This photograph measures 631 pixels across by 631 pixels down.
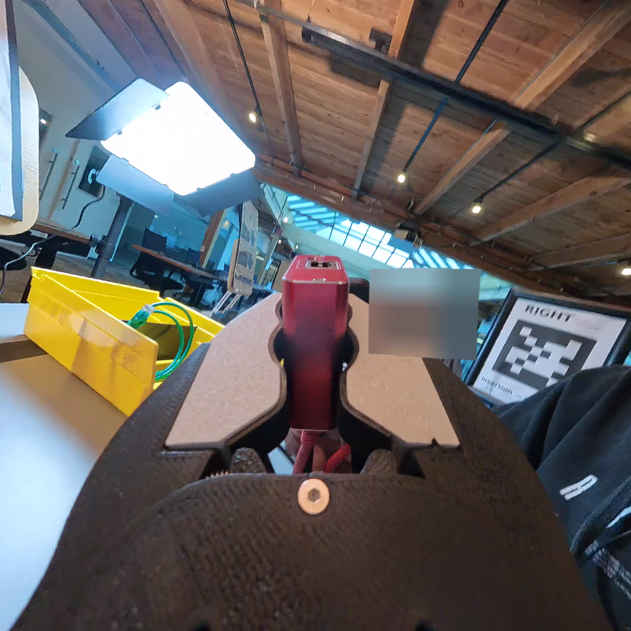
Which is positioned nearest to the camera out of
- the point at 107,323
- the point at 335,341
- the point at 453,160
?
the point at 335,341

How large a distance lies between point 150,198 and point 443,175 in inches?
167.28

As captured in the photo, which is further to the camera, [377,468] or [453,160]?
[453,160]

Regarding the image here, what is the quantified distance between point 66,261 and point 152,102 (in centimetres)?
523.1

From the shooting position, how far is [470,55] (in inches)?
87.64

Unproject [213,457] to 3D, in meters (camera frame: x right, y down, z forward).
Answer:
(-0.024, 0.033, 0.061)

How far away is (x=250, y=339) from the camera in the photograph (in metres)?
0.095

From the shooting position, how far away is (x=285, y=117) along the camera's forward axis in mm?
3631

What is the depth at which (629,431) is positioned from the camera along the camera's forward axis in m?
0.253

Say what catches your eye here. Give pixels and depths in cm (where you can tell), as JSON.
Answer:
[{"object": "red switch", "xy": [312, 355], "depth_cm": 10.0}, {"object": "yellow bin", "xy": [85, 341], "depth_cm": 34.5}, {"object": "green cord", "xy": [191, 334]}]

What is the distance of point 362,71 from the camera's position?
2830 mm

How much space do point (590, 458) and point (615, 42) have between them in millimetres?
3149

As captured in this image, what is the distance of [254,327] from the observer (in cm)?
10.1

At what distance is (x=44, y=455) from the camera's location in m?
0.230

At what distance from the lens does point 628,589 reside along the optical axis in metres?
0.187

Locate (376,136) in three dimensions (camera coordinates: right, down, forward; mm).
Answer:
(839, -2454, 3624)

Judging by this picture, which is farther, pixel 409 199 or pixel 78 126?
pixel 409 199

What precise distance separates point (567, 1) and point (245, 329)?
3.179m
